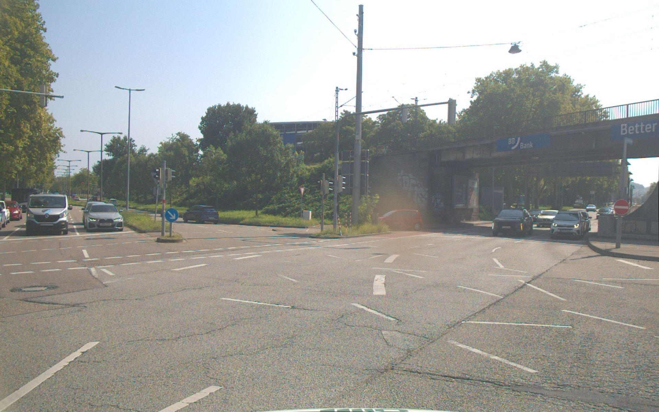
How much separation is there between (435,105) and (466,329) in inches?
802

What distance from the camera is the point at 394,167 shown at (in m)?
54.4

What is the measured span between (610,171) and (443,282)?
74079mm

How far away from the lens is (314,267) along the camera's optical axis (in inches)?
592

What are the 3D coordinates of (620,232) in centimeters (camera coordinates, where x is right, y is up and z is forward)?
(1600, -159, 3109)

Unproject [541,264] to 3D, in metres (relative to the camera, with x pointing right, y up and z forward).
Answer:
(6.42, -1.82, 17.24)

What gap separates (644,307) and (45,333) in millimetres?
9328

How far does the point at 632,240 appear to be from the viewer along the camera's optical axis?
26680 millimetres

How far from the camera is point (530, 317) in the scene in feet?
27.7

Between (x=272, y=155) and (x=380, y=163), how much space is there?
1290 cm

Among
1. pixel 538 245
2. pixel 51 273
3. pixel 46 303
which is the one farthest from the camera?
pixel 538 245

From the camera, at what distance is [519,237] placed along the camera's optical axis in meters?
30.7

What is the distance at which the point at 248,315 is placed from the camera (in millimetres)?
8415

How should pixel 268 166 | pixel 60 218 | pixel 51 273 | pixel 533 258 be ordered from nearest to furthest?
1. pixel 51 273
2. pixel 533 258
3. pixel 60 218
4. pixel 268 166

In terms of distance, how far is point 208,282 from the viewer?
12160 mm

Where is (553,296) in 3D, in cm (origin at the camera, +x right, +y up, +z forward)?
(421, -171, 1066)

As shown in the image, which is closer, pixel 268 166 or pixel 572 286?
pixel 572 286

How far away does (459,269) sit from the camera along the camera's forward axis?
1523 centimetres

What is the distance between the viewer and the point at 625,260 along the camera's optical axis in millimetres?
18983

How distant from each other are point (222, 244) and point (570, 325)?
17495 mm

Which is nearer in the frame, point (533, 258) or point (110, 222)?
point (533, 258)

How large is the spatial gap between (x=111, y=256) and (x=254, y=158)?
3042 centimetres

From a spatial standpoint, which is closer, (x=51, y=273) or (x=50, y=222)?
(x=51, y=273)
